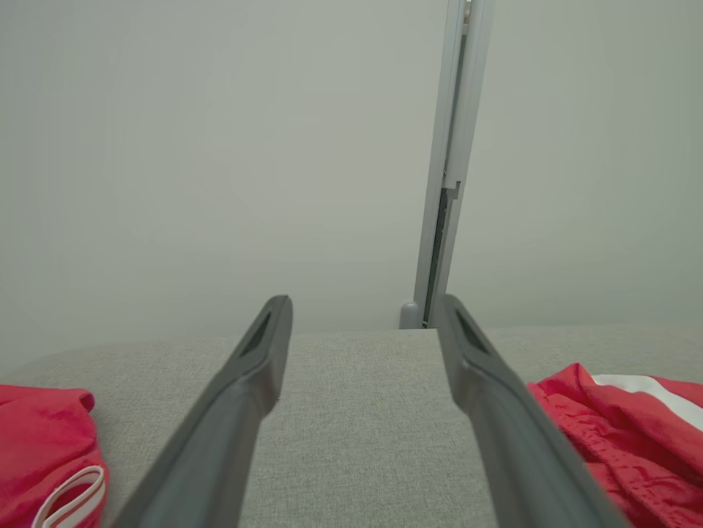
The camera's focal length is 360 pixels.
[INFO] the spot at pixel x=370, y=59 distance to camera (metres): 0.598
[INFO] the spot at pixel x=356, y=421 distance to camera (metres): 0.299
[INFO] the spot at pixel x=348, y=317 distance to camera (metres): 0.781
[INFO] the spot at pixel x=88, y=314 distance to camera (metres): 0.720
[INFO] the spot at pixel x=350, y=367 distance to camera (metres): 0.374
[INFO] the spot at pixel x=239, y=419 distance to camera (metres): 0.072
